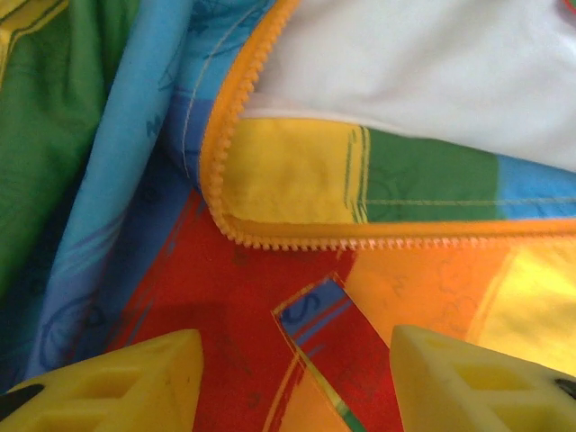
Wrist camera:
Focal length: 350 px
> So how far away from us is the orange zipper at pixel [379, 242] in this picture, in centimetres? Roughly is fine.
12 cm
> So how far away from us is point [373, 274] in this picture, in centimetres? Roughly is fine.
12 cm
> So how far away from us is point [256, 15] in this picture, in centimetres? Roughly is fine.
10 cm
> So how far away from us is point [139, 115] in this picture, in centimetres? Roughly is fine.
9 cm
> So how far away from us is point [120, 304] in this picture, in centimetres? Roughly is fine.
11 cm
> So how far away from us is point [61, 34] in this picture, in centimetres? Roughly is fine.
9 cm
